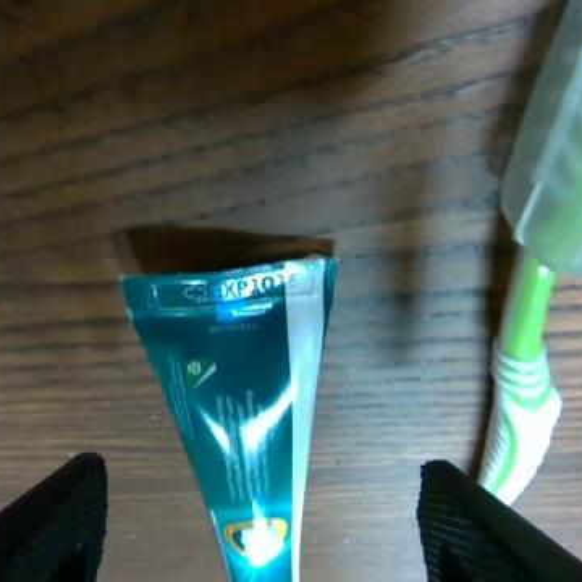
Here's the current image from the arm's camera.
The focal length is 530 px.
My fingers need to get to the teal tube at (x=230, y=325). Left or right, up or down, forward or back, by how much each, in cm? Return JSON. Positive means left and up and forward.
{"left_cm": 0.5, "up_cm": 3.2, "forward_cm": 0.0}

